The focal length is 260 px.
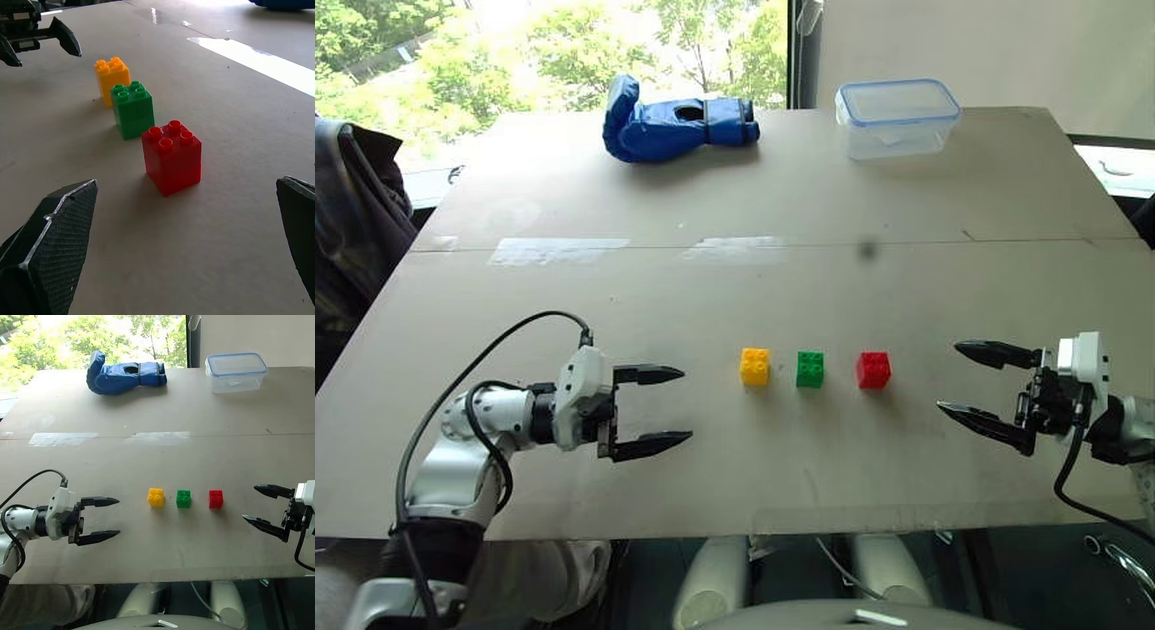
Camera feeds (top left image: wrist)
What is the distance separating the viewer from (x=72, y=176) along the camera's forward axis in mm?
205

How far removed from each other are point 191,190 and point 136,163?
0.05 metres

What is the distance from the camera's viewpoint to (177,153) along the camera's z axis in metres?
0.17

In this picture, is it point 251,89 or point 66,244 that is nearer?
point 66,244

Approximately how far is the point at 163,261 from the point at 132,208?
4.2cm

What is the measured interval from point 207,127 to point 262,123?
52 millimetres

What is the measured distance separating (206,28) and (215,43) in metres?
0.09

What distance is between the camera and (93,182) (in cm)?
10.0

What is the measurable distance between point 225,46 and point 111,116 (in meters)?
0.25

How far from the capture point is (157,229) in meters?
0.16

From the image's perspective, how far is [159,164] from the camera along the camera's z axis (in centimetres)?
17.0

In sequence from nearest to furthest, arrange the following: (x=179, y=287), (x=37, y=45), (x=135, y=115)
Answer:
(x=179, y=287)
(x=135, y=115)
(x=37, y=45)

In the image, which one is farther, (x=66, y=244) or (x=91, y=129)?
(x=91, y=129)

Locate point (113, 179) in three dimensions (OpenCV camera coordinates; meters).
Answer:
(-0.033, 0.016, 0.199)

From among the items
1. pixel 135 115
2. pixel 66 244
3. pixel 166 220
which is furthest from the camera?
pixel 135 115

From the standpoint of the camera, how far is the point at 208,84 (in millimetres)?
310

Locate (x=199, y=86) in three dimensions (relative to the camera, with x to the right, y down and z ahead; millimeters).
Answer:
(50, -84, 309)

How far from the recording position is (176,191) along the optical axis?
0.19 m

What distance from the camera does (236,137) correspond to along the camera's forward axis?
0.23m

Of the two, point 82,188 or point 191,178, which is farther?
point 191,178

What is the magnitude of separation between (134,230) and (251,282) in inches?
2.82

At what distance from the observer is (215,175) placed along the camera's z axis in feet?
0.63

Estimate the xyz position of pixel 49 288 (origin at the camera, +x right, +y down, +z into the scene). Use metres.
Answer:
(-0.026, 0.032, 0.064)
